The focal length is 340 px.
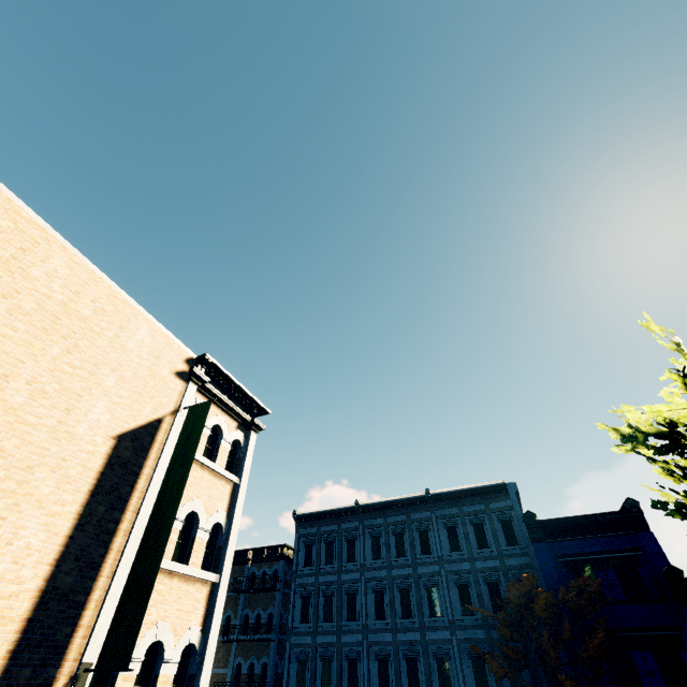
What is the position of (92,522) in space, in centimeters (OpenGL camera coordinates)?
(-475, -339, -652)

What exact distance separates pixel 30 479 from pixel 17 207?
5.27 m

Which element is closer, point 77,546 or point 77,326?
point 77,546

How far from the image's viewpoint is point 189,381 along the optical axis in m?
9.75

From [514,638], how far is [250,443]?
1531 cm

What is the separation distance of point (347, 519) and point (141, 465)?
19.7 metres

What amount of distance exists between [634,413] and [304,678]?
2274cm

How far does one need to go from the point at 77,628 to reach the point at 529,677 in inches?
788

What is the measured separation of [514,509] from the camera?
67.8ft

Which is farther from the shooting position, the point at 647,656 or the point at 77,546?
the point at 647,656

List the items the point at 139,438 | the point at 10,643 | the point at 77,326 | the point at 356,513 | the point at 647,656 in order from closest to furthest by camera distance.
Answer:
the point at 10,643, the point at 77,326, the point at 139,438, the point at 647,656, the point at 356,513

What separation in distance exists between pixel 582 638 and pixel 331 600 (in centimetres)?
1337

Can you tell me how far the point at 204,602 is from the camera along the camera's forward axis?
27.3 ft

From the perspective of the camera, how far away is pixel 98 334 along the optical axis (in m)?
7.68

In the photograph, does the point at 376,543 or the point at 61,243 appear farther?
the point at 376,543

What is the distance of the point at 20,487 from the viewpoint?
5.68 metres

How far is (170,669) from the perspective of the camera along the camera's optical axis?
7.13 meters

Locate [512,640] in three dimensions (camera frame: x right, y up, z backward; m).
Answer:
(7.73, -13.58, -15.71)

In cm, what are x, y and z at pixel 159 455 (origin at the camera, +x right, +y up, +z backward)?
(-441, -269, -823)

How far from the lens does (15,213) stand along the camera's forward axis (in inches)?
268

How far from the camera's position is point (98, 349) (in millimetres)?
7582

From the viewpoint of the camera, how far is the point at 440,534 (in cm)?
2145

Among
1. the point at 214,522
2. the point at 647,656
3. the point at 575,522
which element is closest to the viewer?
the point at 214,522
